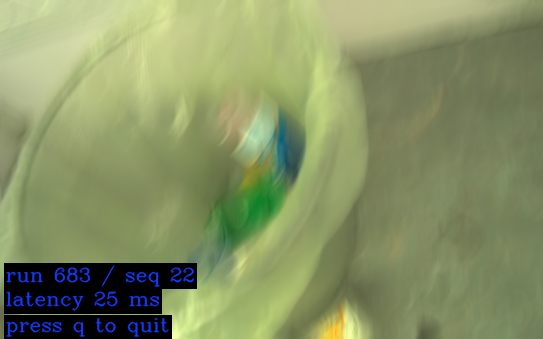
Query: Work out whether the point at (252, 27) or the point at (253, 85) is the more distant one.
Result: the point at (253, 85)
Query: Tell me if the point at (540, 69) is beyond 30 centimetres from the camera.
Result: yes
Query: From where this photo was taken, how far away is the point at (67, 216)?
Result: ~28.5 centimetres
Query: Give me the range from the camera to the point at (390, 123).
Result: ~49.4 centimetres
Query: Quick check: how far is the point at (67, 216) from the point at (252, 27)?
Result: ~21.4 centimetres
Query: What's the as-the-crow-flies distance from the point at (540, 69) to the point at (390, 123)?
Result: ~20.3 centimetres
